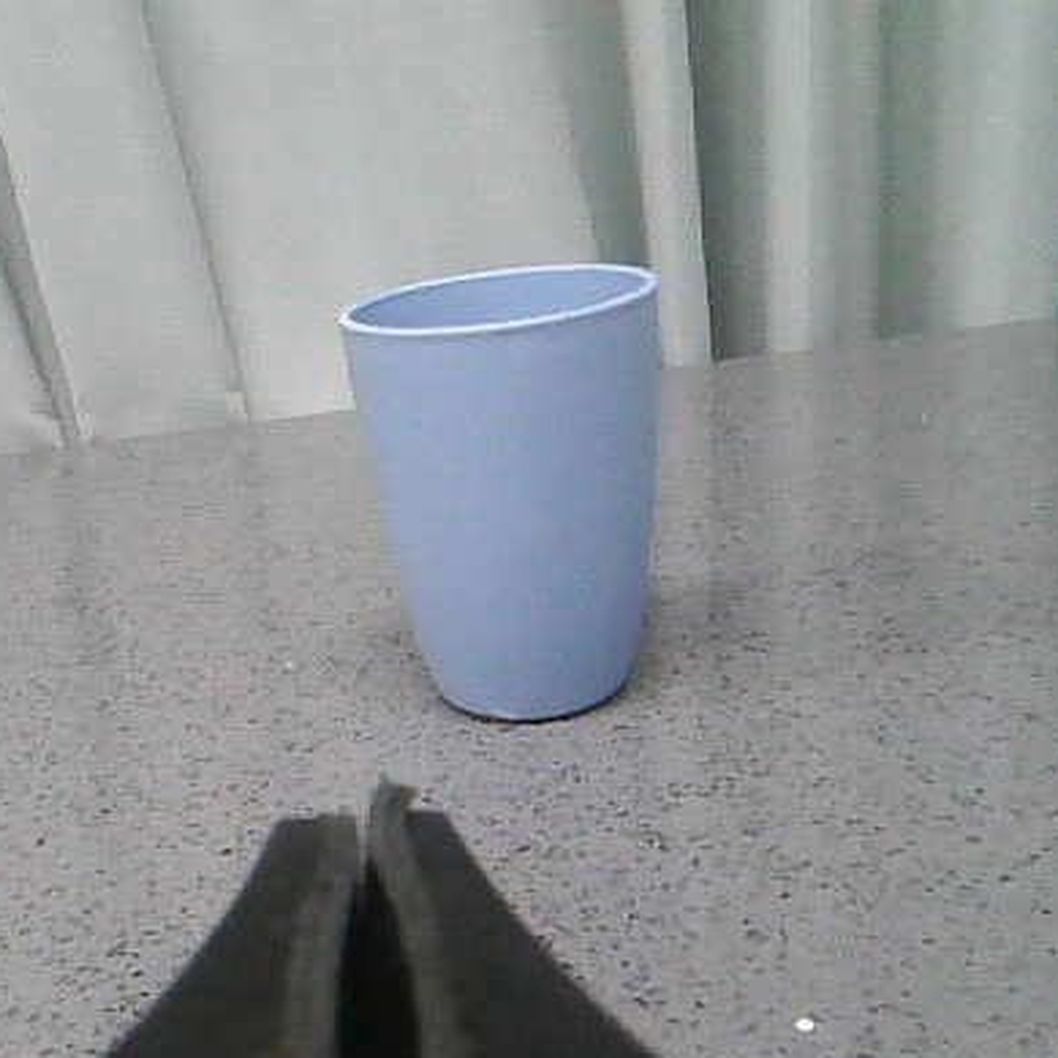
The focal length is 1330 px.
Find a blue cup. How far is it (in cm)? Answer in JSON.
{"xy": [504, 387], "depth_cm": 29.7}
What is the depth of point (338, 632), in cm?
41.6
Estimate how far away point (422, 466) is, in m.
0.32
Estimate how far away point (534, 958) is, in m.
0.09
